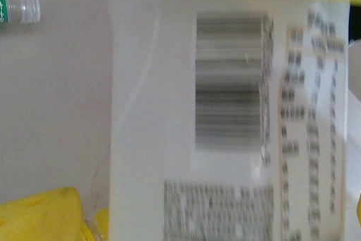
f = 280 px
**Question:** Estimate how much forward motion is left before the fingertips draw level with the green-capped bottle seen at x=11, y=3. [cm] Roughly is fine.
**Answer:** about 22 cm

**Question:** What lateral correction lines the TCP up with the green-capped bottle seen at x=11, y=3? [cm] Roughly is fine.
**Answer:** 21 cm to the left

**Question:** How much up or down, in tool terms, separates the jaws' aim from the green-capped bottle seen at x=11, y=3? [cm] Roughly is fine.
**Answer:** 4 cm up

